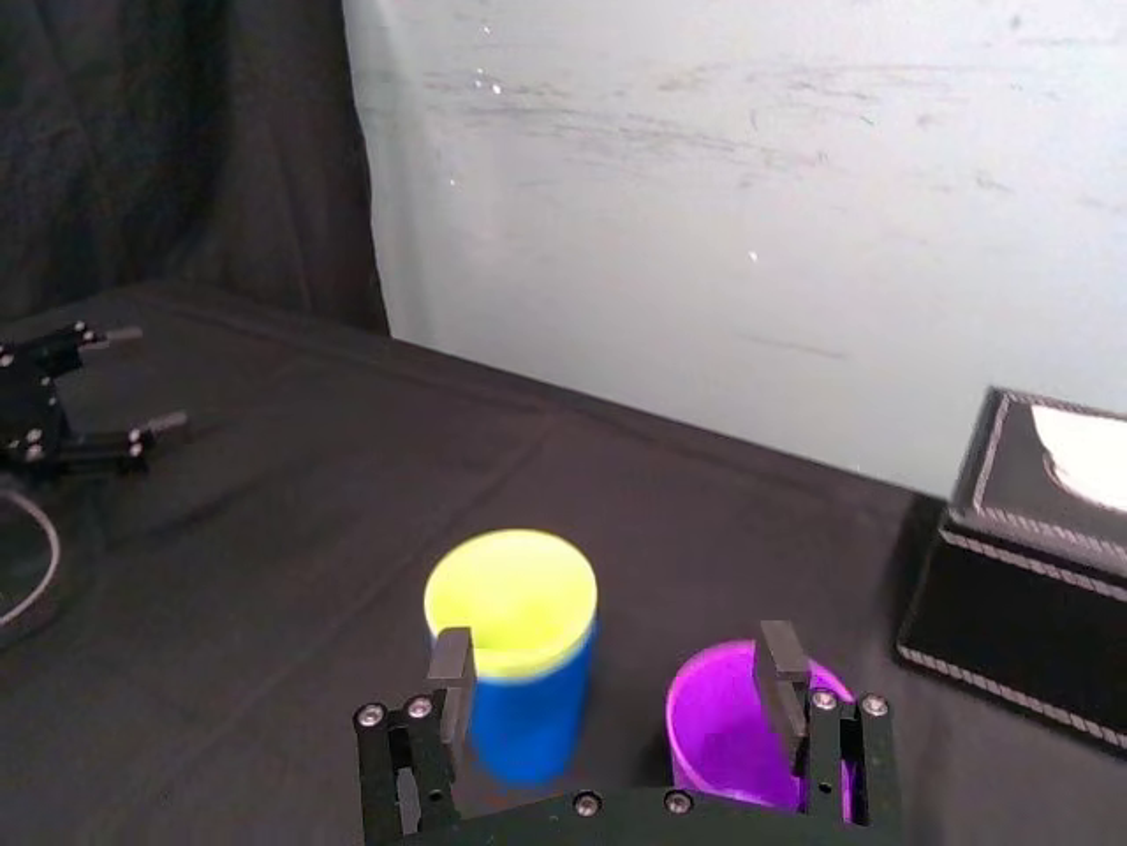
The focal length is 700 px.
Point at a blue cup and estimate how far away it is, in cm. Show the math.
Location: (518, 586)
Edges: (510, 531), (510, 783)
Size in the image = 783 - 531 = 252 px
True size ~ 10.6 cm
Depth = focal length * true size / size in the image = 700 * 10.6 / 252 = 29.4 cm
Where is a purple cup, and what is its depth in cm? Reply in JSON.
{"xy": [726, 749], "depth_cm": 27.0}
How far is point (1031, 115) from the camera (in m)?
0.524
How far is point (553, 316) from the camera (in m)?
0.890
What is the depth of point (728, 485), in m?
0.457
